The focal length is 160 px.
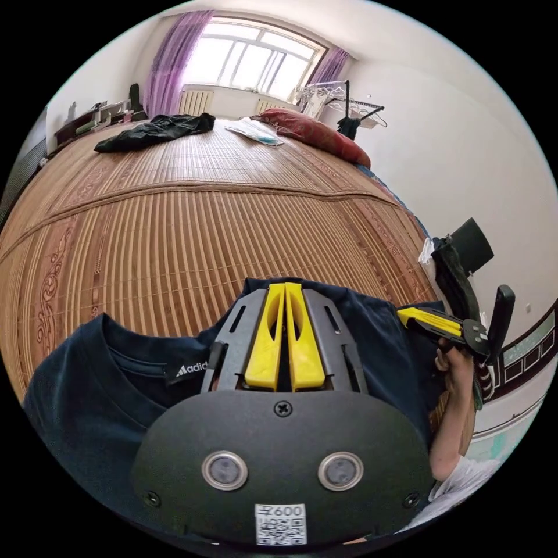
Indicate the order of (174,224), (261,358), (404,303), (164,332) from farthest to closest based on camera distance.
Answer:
(404,303) → (174,224) → (164,332) → (261,358)

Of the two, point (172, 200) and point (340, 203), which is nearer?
point (172, 200)

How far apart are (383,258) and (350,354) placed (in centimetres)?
36.5

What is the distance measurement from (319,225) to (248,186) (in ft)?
0.543

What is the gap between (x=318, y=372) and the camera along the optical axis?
6.4 cm

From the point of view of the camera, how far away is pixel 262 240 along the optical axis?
0.787 feet

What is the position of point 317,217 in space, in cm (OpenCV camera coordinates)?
(7.9, -14.4, 33.0)

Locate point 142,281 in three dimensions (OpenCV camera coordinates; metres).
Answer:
(-0.156, -0.004, 0.146)

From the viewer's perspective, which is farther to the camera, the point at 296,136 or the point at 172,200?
the point at 296,136

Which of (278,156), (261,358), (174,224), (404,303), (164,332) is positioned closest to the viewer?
(261,358)

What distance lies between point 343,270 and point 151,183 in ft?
1.305

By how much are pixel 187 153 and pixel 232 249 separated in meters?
0.371

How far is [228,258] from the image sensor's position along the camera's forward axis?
20.3 cm

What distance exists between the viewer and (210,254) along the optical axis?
0.196m

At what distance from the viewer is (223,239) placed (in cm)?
21.4

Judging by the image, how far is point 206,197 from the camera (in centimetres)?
24.1

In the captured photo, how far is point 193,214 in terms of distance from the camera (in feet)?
0.708

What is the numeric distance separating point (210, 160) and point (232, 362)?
0.452 m

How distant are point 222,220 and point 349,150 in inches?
41.46

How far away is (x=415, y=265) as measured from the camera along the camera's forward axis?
1.254 feet

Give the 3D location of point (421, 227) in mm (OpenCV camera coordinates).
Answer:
(797, -321, 690)

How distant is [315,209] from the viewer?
1.125 ft

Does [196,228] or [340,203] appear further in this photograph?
[340,203]
